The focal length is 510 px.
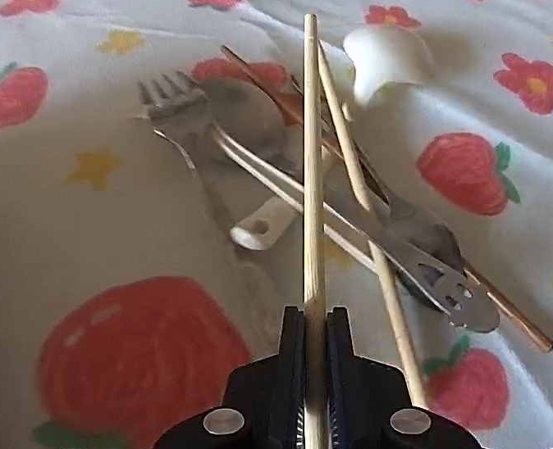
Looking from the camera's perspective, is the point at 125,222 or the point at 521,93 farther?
the point at 521,93

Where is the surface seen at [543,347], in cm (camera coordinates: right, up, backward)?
(10.4, -5.0, -17.5)

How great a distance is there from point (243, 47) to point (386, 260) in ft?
0.489

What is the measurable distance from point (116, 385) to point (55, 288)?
4.6 cm

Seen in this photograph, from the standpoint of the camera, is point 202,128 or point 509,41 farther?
point 509,41

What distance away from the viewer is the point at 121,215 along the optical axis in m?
0.201

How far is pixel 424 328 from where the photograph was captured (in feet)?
0.592

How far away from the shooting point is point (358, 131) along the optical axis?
23.4cm

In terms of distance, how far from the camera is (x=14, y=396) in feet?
0.514

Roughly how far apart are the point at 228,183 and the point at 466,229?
0.341 ft

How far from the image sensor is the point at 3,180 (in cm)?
20.8

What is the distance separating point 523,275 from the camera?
19.5cm

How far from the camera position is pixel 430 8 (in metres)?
0.303

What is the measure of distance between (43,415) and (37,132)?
13.6 centimetres

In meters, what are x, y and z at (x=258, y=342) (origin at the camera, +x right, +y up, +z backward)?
(-0.007, -0.042, -0.175)

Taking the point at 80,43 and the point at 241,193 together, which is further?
the point at 80,43

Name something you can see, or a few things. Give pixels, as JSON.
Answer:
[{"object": "pale chopstick", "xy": [311, 165]}]

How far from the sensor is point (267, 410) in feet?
0.289
